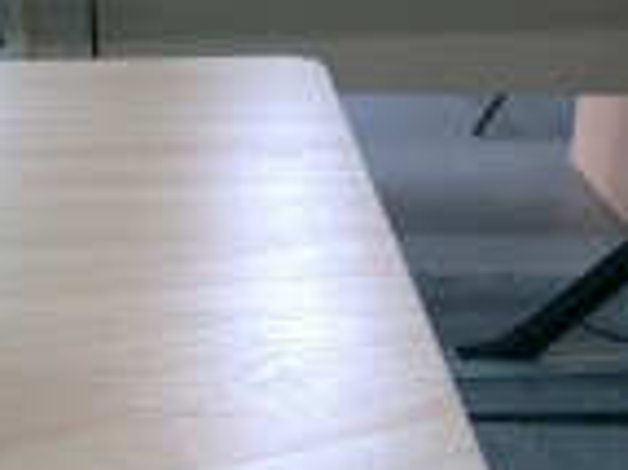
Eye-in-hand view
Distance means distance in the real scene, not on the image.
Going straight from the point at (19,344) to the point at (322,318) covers 8 centimetres.
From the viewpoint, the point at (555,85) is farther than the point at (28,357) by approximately 143 centimetres.
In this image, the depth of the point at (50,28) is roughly 155 centimetres.
